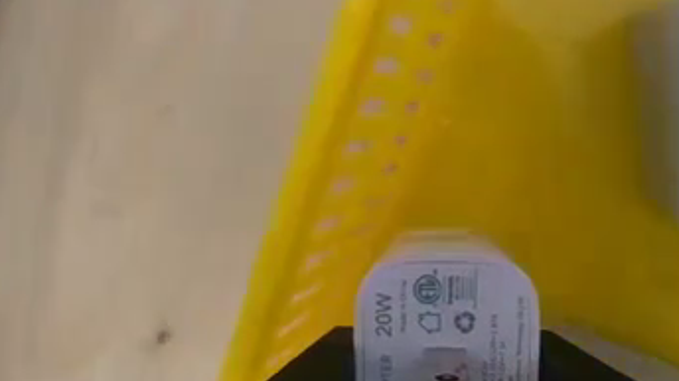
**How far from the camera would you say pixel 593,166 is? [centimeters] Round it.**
approx. 14 centimeters

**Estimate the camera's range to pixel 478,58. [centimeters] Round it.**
approx. 14 centimeters

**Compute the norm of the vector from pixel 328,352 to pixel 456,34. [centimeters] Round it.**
approx. 8 centimeters

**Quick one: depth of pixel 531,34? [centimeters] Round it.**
approx. 14 centimeters

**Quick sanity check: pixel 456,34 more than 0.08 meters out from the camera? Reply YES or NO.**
YES

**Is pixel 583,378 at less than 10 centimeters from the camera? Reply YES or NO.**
YES

